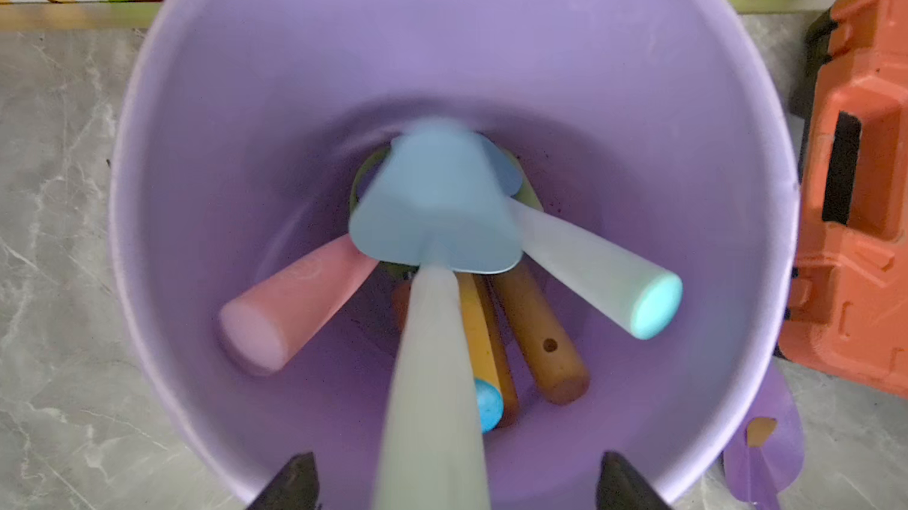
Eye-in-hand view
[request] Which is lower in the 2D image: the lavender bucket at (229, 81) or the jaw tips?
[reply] the jaw tips
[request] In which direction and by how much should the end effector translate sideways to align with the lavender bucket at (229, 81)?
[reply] 7.6 centimetres to the left
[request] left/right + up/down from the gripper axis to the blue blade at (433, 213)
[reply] 0.8 centimetres to the left, 2.7 centimetres up
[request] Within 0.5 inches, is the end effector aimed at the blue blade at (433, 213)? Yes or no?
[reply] no
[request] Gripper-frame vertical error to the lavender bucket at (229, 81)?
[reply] 7.4 centimetres up
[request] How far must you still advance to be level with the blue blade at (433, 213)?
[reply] ~8.9 centimetres
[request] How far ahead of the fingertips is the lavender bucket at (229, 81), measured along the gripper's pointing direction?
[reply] ~8.3 centimetres
